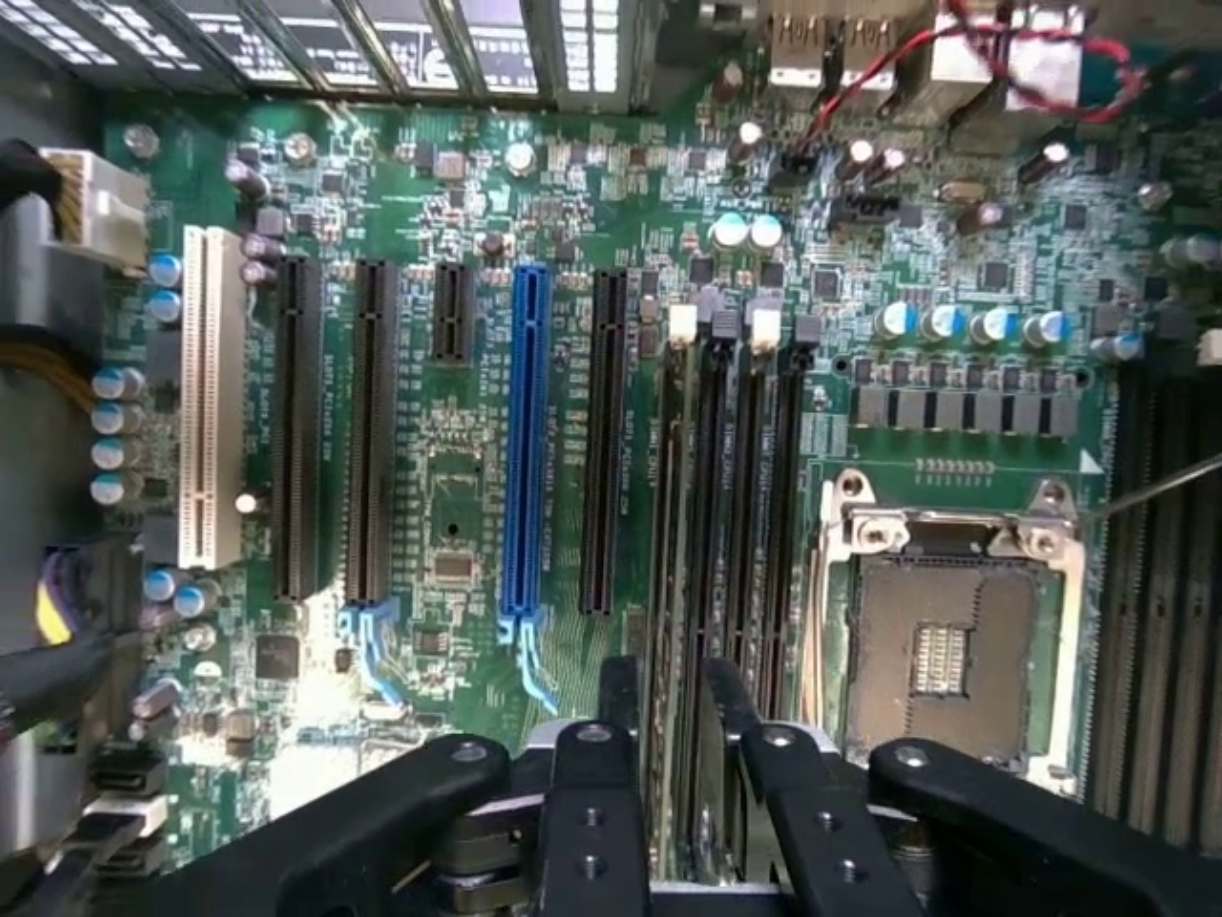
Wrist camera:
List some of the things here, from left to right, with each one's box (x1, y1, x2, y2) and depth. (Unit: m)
- white power connector: [40, 147, 149, 271], 0.175 m
- green computer motherboard: [107, 94, 1170, 864], 0.202 m

